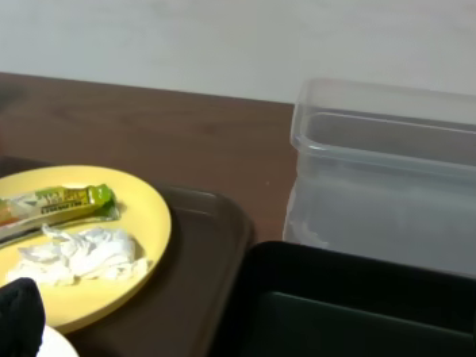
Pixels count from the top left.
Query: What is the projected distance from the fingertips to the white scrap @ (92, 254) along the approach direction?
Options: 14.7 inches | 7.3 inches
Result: 7.3 inches
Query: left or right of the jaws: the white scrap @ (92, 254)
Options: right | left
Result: left
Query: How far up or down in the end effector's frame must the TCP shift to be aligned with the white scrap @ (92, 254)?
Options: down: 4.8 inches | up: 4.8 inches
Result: down: 4.8 inches
